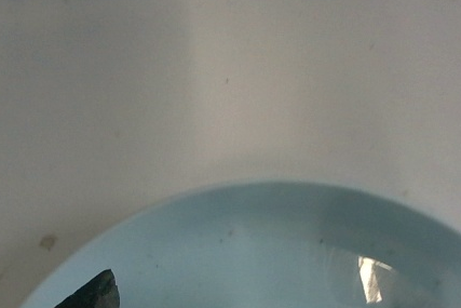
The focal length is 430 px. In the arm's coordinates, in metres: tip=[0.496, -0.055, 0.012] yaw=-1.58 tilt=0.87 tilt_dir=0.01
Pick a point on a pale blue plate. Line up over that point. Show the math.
Pale blue plate: pixel (259, 297)
Where the gripper would land: (288, 299)
Offset right in the image ≈ -0.009 m
Offset up in the image ≈ 0.001 m
Image right, in the arm's axes = (cos(yaw), sin(yaw)) = (cos(-1.58), sin(-1.58)) = (-0.009, -1.000)
Image up, in the arm's axes = (-sin(yaw), cos(yaw)) = (1.000, -0.009)
Move = offset right × image right + offset up × image up = -0.009 × (-0.009, -1.000) + 0.001 × (1.000, -0.009) = (0.001, 0.009) m
New position = tip + move = (0.496, -0.055) + (0.001, 0.009) = (0.497, -0.046) m
Length of the move = √(0.001² + 0.009²) = 0.009 m
Lined up before the move (within 0.02 m)? 0.009 < 0.02, so yes
